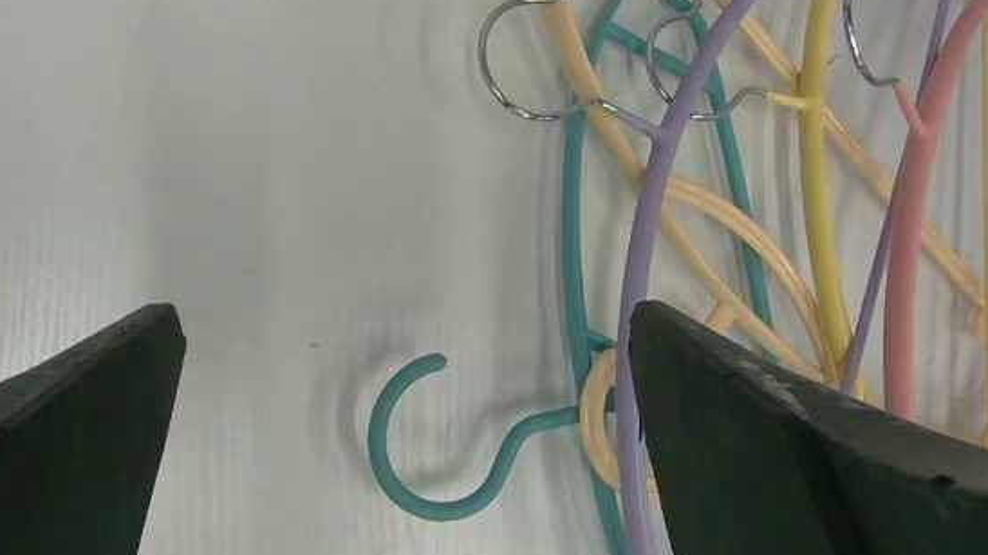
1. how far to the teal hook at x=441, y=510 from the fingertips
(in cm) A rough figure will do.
15 cm
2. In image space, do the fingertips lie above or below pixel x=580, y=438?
above
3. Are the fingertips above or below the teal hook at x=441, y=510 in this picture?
above
